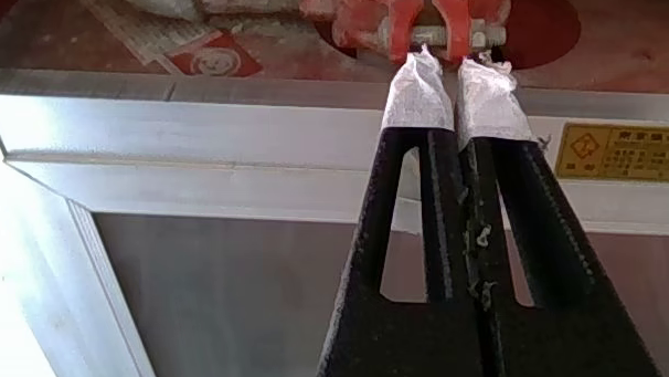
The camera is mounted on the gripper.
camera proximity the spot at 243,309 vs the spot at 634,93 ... the spot at 634,93
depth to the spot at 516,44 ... 36.2 centimetres
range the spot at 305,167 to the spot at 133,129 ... 8.1 centimetres
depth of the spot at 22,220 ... 40.2 centimetres
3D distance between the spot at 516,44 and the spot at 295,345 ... 23.1 centimetres
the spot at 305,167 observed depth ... 34.2 centimetres
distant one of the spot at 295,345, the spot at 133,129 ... the spot at 295,345
